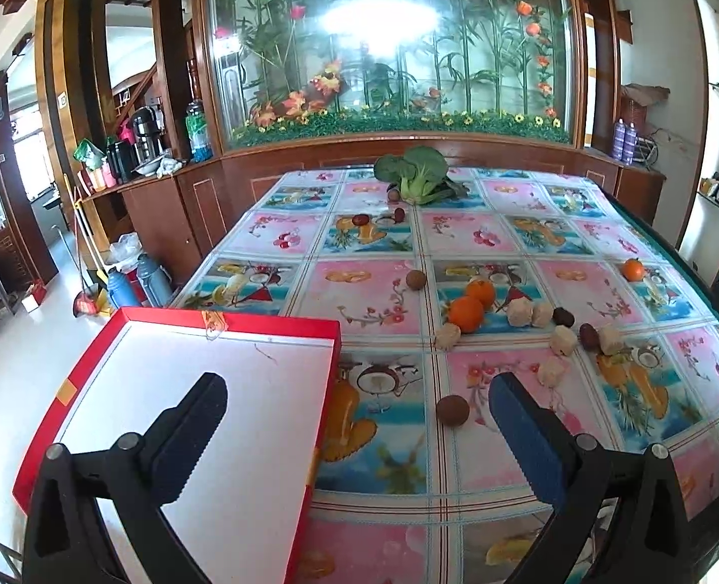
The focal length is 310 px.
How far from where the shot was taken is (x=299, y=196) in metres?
0.585

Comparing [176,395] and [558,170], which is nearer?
[176,395]

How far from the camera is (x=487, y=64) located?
1052 mm

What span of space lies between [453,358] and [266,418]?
0.527 feet

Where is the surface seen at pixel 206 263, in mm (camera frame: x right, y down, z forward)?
(-211, -39, 391)

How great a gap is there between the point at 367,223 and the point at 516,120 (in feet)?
4.095

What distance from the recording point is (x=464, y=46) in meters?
1.010

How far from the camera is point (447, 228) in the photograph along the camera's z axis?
17.55 inches

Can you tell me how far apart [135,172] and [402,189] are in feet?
4.955

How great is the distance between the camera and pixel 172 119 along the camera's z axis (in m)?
1.156

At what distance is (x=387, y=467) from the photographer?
0.182 meters

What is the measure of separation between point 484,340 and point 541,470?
0.711ft

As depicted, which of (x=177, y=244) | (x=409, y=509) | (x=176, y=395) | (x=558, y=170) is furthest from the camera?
(x=177, y=244)

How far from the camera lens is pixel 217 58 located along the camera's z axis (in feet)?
3.435

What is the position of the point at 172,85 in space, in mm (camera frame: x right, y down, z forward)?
(-930, -1027, 1076)

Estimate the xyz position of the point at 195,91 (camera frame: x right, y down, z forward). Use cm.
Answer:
(-84.9, -103.7, 119.5)

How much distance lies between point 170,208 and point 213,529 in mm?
1544

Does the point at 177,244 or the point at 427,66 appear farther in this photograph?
the point at 177,244

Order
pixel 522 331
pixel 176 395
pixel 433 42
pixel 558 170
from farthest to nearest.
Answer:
pixel 558 170, pixel 433 42, pixel 522 331, pixel 176 395

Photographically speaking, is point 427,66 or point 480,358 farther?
point 427,66

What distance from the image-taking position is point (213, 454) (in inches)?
7.10

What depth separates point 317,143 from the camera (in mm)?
1237

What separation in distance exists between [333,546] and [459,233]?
40.8 centimetres
